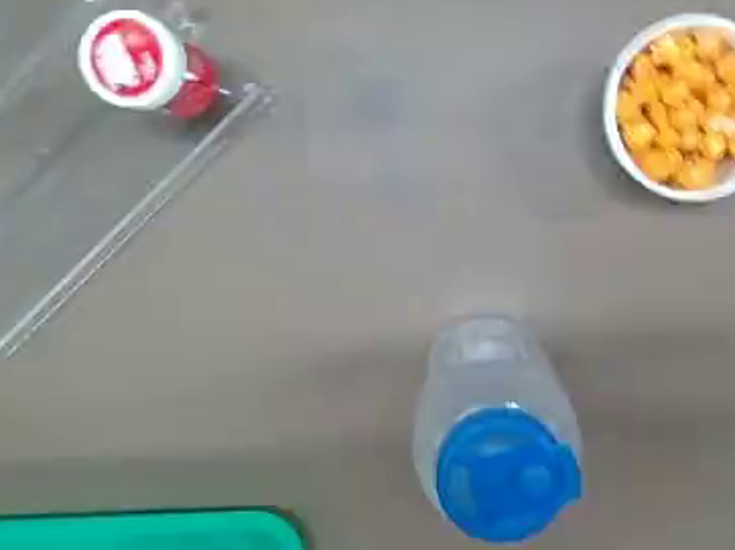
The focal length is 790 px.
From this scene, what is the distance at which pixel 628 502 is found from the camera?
1.947 feet

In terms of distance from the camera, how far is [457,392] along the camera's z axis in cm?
40.9

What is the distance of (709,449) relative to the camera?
1.909ft

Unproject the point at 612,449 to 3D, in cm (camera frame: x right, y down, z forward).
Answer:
(19.2, 13.7, 59.1)

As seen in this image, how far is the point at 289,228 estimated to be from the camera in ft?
1.985

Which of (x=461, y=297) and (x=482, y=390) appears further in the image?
(x=461, y=297)

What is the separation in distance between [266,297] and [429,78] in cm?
20.3

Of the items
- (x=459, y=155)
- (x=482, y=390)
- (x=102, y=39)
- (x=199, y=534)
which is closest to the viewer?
(x=482, y=390)

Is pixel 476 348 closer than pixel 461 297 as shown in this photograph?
Yes

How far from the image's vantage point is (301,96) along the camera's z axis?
595mm

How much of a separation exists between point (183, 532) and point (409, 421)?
19.7 cm

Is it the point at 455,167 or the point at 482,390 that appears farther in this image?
the point at 455,167

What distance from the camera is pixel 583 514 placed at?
1.964ft

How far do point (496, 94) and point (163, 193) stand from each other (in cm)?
25.6

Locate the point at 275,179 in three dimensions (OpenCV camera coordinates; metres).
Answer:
(-0.066, -0.070, 0.603)

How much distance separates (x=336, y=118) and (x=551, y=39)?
0.547ft

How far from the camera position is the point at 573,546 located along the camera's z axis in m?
0.602

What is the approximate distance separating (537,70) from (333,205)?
17.9 centimetres

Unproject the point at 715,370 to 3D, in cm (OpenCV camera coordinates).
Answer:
(27.0, 7.3, 57.5)

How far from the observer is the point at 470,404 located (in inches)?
15.12

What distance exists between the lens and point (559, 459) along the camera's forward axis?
0.348 meters

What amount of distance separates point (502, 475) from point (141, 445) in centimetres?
37.2

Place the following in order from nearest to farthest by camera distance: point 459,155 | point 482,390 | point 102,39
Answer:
point 482,390
point 102,39
point 459,155
